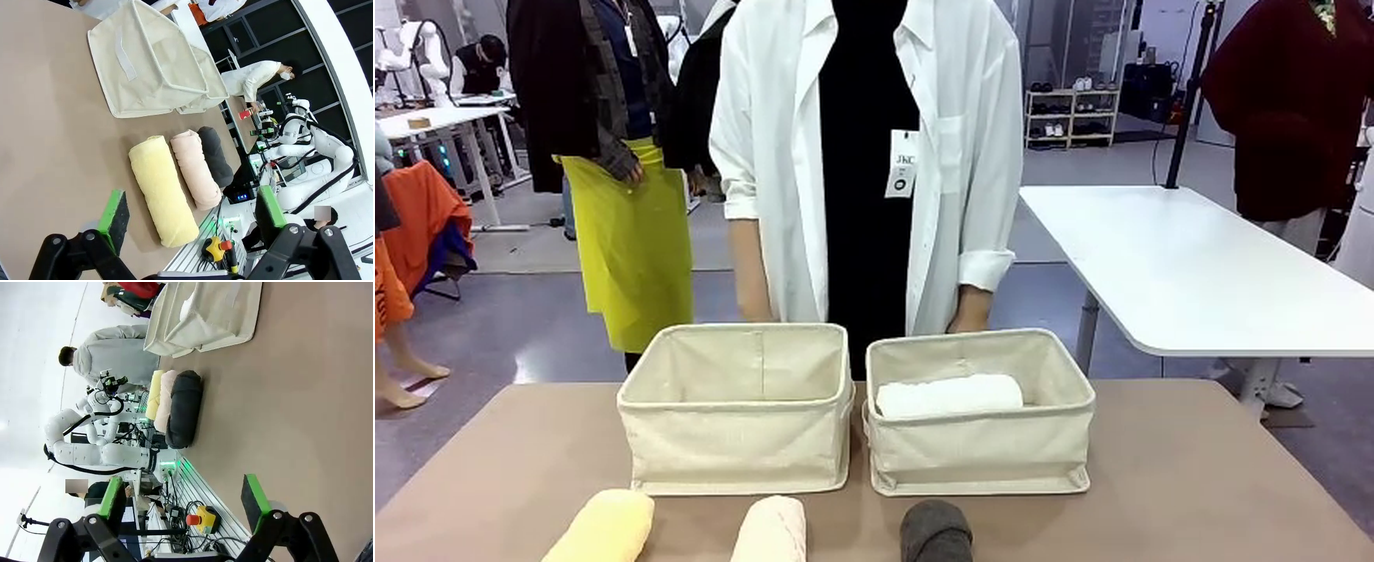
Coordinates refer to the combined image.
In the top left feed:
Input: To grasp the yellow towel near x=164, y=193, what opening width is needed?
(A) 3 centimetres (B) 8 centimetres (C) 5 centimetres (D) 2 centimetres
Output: B
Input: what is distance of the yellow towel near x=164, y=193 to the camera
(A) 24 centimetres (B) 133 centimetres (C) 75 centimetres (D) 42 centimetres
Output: D
